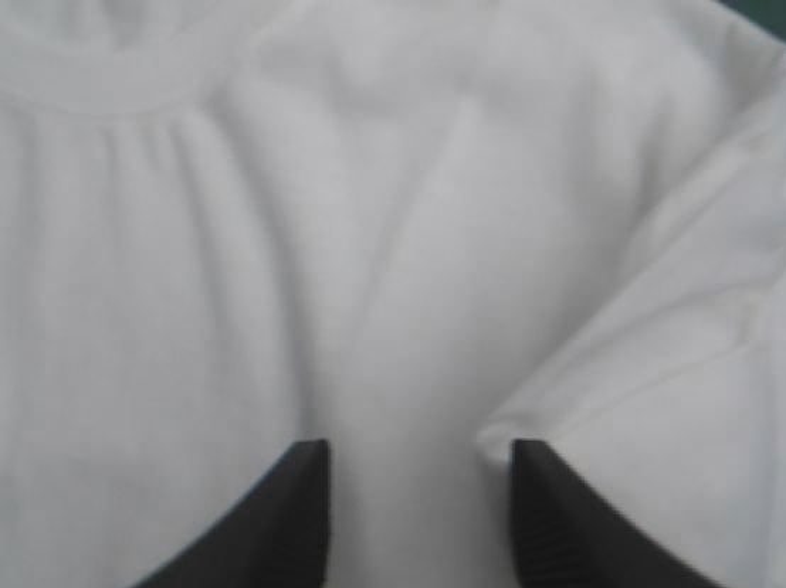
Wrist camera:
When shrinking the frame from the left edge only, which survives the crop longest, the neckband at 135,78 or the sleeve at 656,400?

the sleeve

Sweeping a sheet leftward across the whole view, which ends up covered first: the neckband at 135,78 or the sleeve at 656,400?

the sleeve

